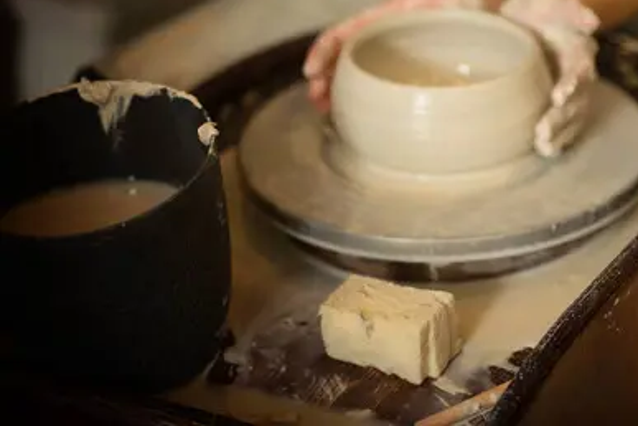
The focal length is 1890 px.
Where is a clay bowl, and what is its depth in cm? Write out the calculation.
Location: (440, 91)
Opposite edges: (333, 99), (549, 83)
Size in the image = √((549 - 333)² + (99 - 83)²) = 217 px
True size ≈ 15.7 cm
Depth = focal length · true size / size in the image = 1890 · 15.7 / 217 = 136.7 cm
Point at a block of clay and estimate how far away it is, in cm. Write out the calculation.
Location: (391, 327)
Opposite edges: (320, 312), (460, 344)
Size in the image = √((460 - 320)² + (344 - 312)²) = 144 px
True size ≈ 9.4 cm
Depth = focal length · true size / size in the image = 1890 · 9.4 / 144 = 123.4 cm
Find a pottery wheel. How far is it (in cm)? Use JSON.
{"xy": [444, 205], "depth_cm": 135.3}
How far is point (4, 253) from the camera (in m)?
1.138
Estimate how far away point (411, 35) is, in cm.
143.8
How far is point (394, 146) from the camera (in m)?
1.361
